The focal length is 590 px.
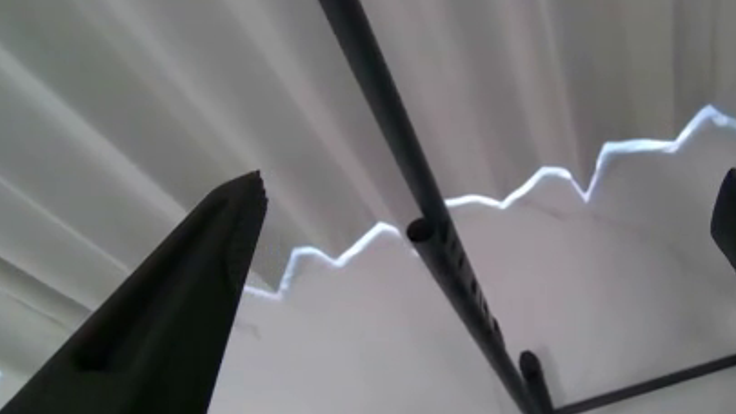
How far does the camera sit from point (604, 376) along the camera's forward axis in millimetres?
1039

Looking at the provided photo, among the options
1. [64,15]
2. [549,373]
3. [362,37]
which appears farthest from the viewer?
[549,373]

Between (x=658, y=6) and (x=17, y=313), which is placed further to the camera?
(x=17, y=313)

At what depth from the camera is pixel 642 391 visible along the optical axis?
0.996m

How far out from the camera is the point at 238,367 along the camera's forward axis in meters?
1.335

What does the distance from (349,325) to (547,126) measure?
607mm

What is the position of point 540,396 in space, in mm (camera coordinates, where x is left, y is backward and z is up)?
(-318, -1042, -348)

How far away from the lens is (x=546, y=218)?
126.4 cm

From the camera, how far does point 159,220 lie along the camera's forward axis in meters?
1.225

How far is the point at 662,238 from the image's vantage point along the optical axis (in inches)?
44.88

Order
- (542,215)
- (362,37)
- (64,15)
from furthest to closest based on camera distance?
(542,215) > (64,15) > (362,37)

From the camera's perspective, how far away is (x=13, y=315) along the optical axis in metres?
1.355

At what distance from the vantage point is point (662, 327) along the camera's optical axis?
1046mm

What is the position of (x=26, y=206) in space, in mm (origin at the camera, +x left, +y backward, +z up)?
(600, -1124, 2)

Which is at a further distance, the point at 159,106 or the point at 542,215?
the point at 542,215

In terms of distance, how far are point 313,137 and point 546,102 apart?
474 millimetres

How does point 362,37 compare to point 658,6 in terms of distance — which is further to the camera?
point 658,6

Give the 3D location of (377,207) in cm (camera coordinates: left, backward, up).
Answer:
(-2.7, -132.8, -0.2)

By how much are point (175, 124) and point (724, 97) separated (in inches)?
44.10

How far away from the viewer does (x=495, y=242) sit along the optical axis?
1.279 metres

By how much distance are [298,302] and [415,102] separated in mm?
537

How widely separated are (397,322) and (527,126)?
50.4cm

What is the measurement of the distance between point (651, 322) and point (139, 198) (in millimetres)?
1002
